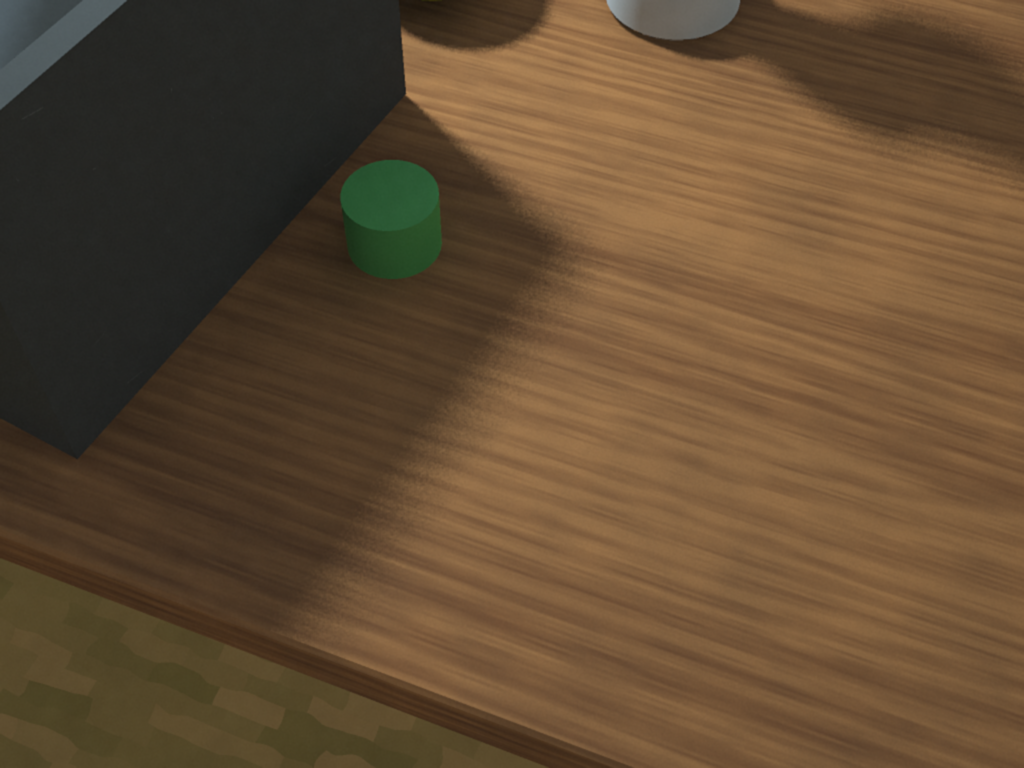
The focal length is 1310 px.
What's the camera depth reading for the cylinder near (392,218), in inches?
Looks like 23.2in.
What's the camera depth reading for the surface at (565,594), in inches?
Looks like 20.3in.
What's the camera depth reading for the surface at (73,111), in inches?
Looks like 18.1in.
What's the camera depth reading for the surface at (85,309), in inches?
Looks like 20.2in.
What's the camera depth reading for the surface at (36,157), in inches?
Looks like 17.8in.
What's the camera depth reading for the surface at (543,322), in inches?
Looks like 23.4in.
